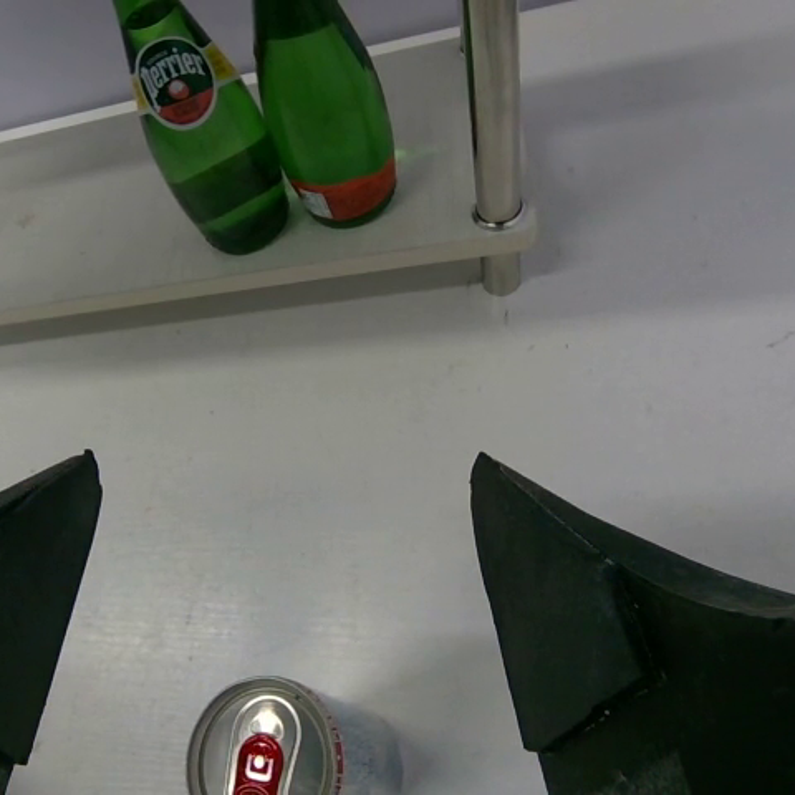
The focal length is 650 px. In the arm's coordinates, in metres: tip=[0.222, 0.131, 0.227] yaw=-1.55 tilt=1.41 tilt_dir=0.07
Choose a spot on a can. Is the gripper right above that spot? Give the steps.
Can: at (267, 737)
Going straight down, the gripper lands at: (424, 640)
Offset right in the image ≈ -0.035 m
Offset up in the image ≈ -0.050 m
Image right, in the arm's axes = (cos(yaw), sin(yaw)) = (cos(-1.55), sin(-1.55)) = (0.021, -1.000)
Image up, in the arm's axes = (-sin(yaw), cos(yaw)) = (1.000, 0.021)
Move = offset right * image right + offset up * image up = -0.035 * (0.021, -1.000) + (-0.050) * (1.000, 0.021) = (-0.051, 0.034) m
Goal = tip + move = (0.222, 0.131) + (-0.051, 0.034) = (0.171, 0.165) m
Length of the move = sqrt((-0.051)^2 + 0.034^2) = 0.061 m
Lined up (within 0.02 m)? 0.061 >= 0.02, so no
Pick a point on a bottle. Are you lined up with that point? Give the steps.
Bottle: at (204, 128)
Going straight down, the gripper lands at: (424, 640)
Offset right in the image ≈ -0.073 m
Offset up in the image ≈ 0.232 m
Image right, in the arm's axes = (cos(yaw), sin(yaw)) = (cos(-1.55), sin(-1.55)) = (0.021, -1.000)
Image up, in the arm's axes = (-sin(yaw), cos(yaw)) = (1.000, 0.021)
Move = offset right * image right + offset up * image up = -0.073 * (0.021, -1.000) + 0.232 * (1.000, 0.021) = (0.230, 0.078) m
Goal = tip + move = (0.222, 0.131) + (0.230, 0.078) = (0.452, 0.209) m
Length of the move = sqrt(0.230^2 + 0.078^2) = 0.243 m
Lined up (within 0.02 m)? 0.243 >= 0.02, so no
